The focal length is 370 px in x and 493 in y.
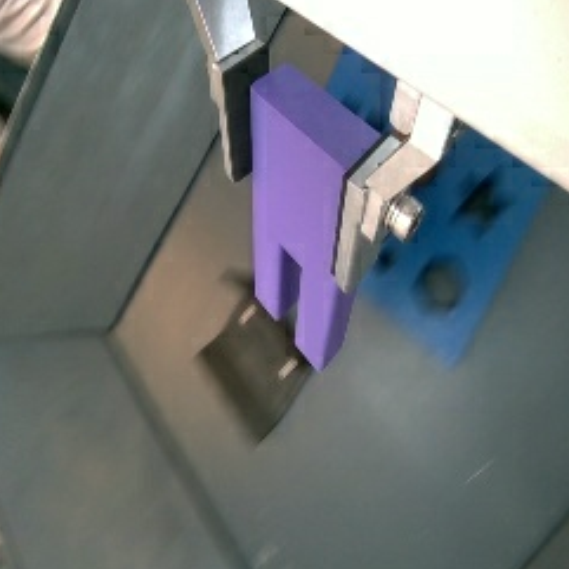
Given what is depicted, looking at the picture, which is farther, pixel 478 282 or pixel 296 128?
pixel 478 282

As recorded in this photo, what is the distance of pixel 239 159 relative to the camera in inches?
5.89

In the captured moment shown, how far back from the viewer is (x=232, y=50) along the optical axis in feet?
0.419

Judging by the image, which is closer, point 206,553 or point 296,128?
point 296,128

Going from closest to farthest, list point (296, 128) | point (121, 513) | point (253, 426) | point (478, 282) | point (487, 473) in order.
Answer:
point (296, 128) → point (478, 282) → point (487, 473) → point (253, 426) → point (121, 513)

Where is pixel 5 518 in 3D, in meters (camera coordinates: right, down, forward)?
(-0.351, 0.221, 0.456)

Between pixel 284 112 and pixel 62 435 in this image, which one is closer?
pixel 284 112

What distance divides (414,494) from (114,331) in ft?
1.545

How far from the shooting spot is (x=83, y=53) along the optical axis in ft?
1.512

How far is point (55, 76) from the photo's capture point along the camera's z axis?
463mm

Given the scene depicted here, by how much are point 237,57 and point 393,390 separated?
13.94 inches

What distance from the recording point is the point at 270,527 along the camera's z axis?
0.468 metres

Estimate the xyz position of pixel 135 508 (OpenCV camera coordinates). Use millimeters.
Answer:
(-197, 223, 482)

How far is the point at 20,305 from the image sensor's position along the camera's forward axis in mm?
549

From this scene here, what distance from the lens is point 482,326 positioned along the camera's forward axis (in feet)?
1.263

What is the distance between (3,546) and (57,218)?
0.321m

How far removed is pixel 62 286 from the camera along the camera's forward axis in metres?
0.551

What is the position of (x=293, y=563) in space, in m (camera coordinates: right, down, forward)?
(0.012, 0.258, 0.454)

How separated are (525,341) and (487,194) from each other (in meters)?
0.120

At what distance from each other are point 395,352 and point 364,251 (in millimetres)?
318

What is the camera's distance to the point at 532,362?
367 mm

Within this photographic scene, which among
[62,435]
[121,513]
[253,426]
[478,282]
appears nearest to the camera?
[478,282]

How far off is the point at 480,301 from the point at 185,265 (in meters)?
0.384
